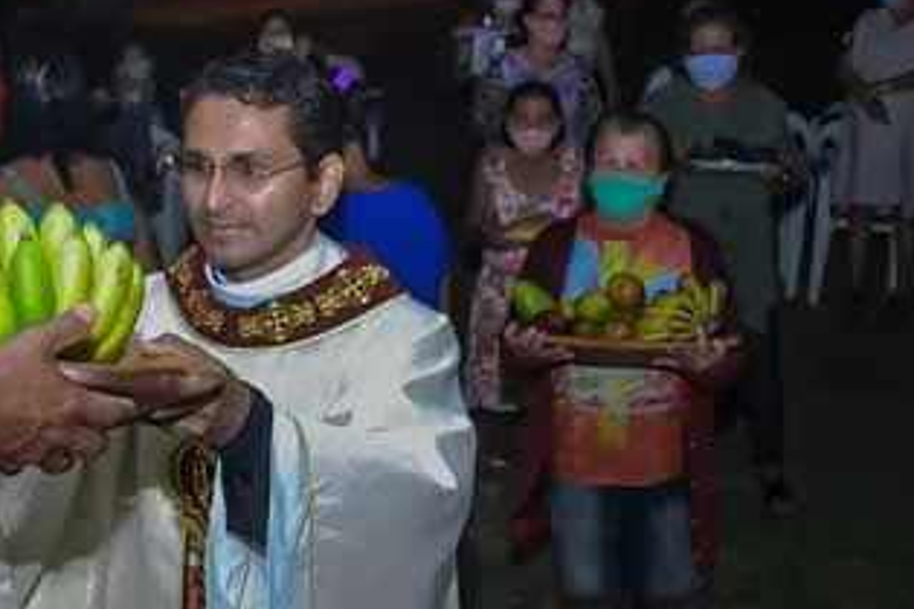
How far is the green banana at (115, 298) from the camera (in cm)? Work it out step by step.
Endpoints: (115, 241), (105, 355)
Actual span ~ 17.2 cm
Span in the image = sqrt((115 - 105)**2 + (355 - 241)**2) = 114 px
Focal length ~ 1860 px
Depth = focal length * actual span / span in the image = 1860 * 17.2 / 114 = 280.6 cm
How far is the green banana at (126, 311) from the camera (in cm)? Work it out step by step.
Endpoints: (141, 266), (98, 361)
Actual span ~ 15.6 cm
Span in the image = sqrt((141 - 98)**2 + (361 - 266)**2) = 104 px
Depth = focal length * actual span / span in the image = 1860 * 15.6 / 104 = 279.0 cm
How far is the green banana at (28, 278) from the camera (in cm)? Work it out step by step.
Endpoints: (21, 240), (40, 325)
Actual span ~ 12.7 cm
Span in the image = sqrt((40 - 21)**2 + (325 - 240)**2) = 87 px
Depth = focal length * actual span / span in the image = 1860 * 12.7 / 87 = 271.5 cm
